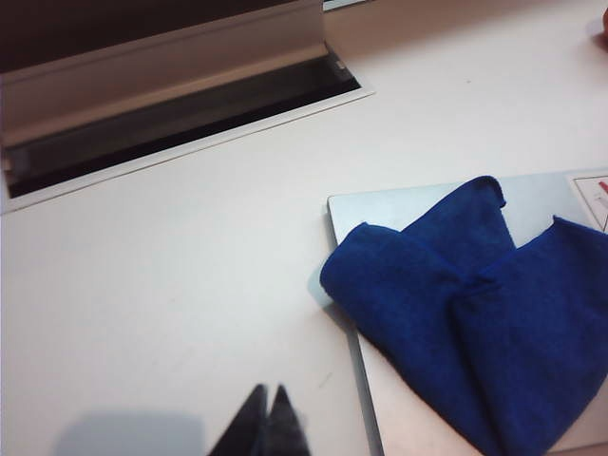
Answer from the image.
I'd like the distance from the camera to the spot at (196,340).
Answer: Around 13.3 in
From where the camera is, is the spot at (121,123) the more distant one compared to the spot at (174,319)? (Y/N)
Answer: Y
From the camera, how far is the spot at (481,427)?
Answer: Around 11.0 in
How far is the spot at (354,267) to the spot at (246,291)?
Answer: Around 3.9 in
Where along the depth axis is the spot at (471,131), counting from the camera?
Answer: Around 18.2 in
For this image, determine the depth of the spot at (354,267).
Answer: Around 12.5 in
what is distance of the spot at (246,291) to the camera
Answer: Around 14.1 in
